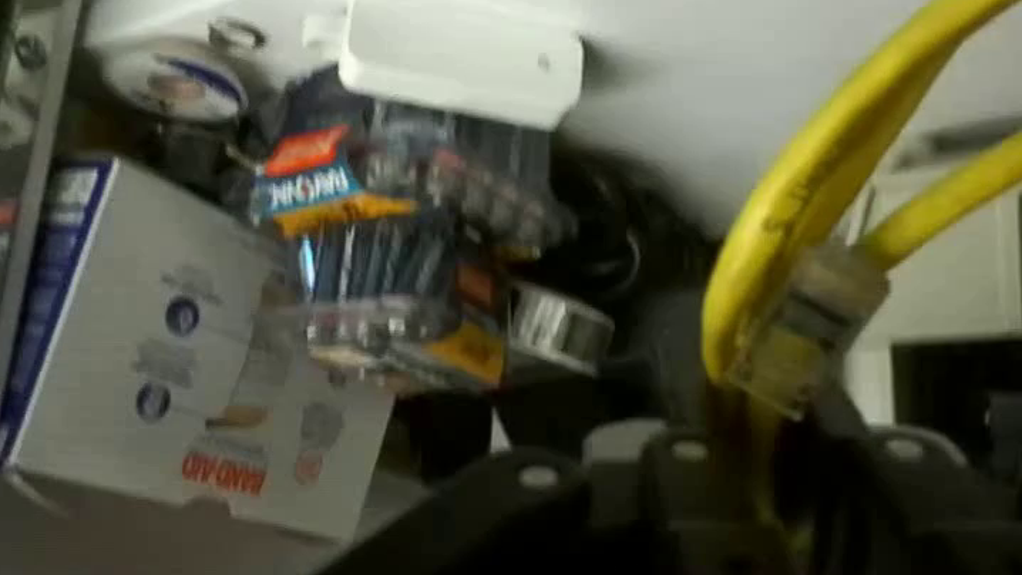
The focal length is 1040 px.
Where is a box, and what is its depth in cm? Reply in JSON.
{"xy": [170, 407], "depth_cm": 35.4}
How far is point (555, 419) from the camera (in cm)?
44.6
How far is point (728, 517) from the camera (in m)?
0.108
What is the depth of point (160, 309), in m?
0.348
